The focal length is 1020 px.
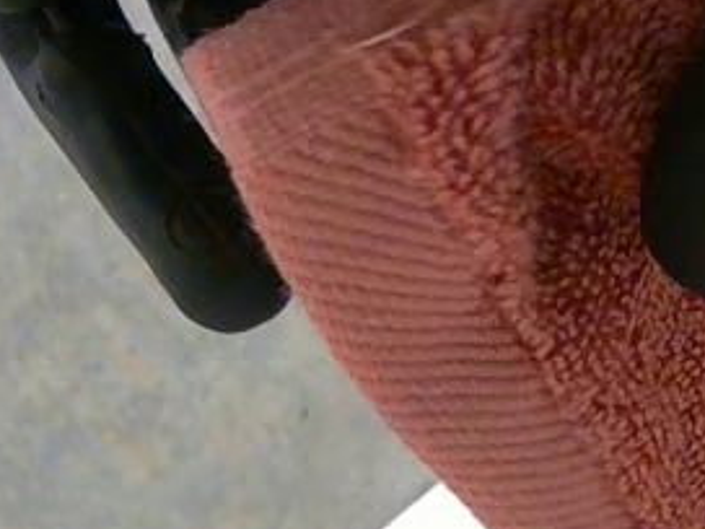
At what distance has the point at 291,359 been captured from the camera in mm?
684

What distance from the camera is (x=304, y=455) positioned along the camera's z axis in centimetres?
69.1

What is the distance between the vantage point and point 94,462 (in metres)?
0.661

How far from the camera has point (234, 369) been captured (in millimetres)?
676

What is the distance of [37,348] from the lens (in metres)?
0.647

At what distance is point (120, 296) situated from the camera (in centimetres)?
65.5

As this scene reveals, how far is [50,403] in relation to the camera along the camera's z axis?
0.652 meters
